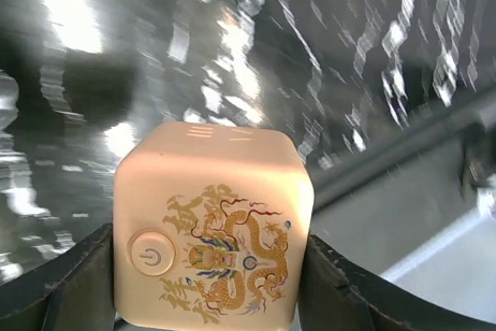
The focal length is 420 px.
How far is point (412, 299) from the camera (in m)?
0.08
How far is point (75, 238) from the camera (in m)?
0.25
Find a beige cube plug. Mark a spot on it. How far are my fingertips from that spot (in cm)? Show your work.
Where the fingertips would meet: at (208, 231), depth ≈ 14.9 cm
Beige cube plug: at (214, 199), depth ≈ 11.3 cm
Ahead = object depth − fingertip depth = 11.3 − 14.9 = -3.6 cm
Right of the fingertips ≈ 0.2 cm
Down from the fingertips ≈ -1.3 cm
Straight-line distance = √(ahead² + right² + down²) = √((-3.6)² + 0.2² + (-1.3)²) = 3.8 cm
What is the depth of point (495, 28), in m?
0.37
